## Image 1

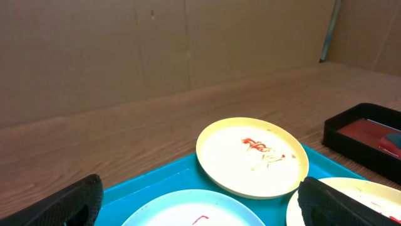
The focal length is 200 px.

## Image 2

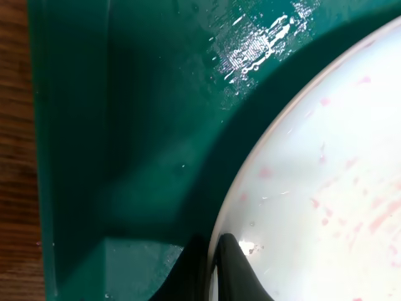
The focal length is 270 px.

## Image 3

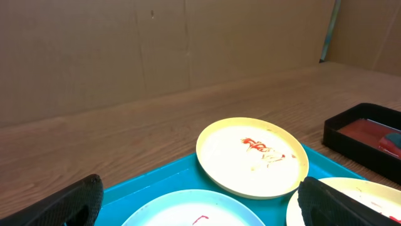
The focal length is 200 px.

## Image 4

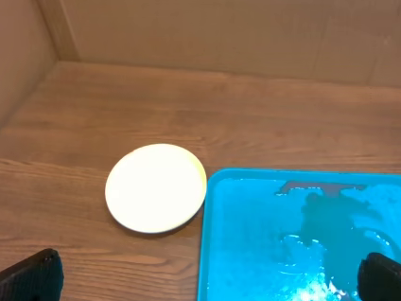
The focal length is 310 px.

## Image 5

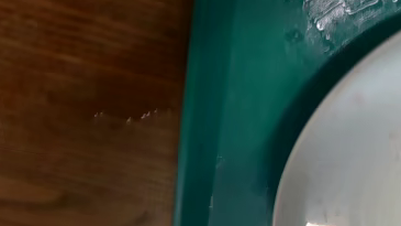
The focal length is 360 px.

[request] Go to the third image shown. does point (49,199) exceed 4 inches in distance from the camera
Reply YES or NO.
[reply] NO
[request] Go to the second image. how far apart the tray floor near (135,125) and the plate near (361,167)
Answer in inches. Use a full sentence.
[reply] The actual distance between the tray floor near (135,125) and the plate near (361,167) is close to 3.2 inches.
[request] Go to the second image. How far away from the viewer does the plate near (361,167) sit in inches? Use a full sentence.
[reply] Judging by eye, the plate near (361,167) is 3.8 inches from the camera.
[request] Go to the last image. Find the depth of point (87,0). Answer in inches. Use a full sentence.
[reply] The depth of point (87,0) is 5.9 inches.
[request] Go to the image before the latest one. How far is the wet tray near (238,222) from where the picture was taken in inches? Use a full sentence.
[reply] The wet tray near (238,222) is at a depth of 21.2 inches.
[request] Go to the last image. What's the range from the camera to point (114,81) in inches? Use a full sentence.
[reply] Point (114,81) lies at roughly 6.2 inches from the camera.
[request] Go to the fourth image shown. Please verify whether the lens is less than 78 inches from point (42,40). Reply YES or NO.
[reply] YES
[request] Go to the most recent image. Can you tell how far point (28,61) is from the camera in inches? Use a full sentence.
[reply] The distance from the camera to point (28,61) is 6.4 inches.
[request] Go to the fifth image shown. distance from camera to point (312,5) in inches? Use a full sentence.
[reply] From where the picture was taken, point (312,5) is about 5.3 inches away.
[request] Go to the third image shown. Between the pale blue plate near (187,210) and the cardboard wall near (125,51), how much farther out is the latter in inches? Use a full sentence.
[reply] The depth of the cardboard wall near (125,51) exceeds that of the pale blue plate near (187,210) by 11.2 inches.
